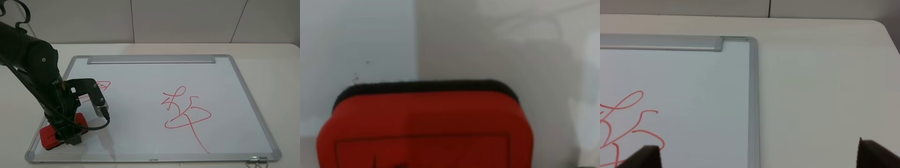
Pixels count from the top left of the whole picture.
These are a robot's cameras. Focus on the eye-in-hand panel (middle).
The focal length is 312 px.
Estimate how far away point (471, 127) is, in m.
0.079
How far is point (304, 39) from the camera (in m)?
0.089
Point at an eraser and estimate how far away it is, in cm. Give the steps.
Pixel: (426, 151)
Opposite edges: (318, 160), (531, 160)
Size in pixels = 531 - 318 = 213 px
True size ≈ 5.6 cm
Depth = focal length · true size / size in pixels = 312 · 5.6 / 213 = 8.2 cm
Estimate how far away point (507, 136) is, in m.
0.080
